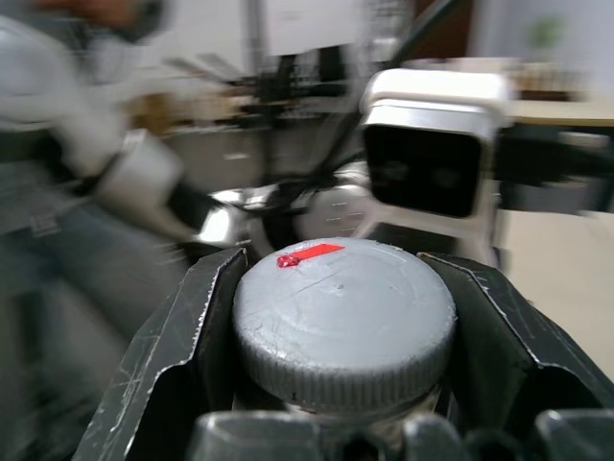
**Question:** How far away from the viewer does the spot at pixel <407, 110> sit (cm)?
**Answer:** 12.3 cm

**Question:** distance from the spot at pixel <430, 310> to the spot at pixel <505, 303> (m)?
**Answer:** 0.013 m

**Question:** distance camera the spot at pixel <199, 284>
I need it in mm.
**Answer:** 74 mm

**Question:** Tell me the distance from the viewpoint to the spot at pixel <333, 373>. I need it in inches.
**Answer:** 2.5 in

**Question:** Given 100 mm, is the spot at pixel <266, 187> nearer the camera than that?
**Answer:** no

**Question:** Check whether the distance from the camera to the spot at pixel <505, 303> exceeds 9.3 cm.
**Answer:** no

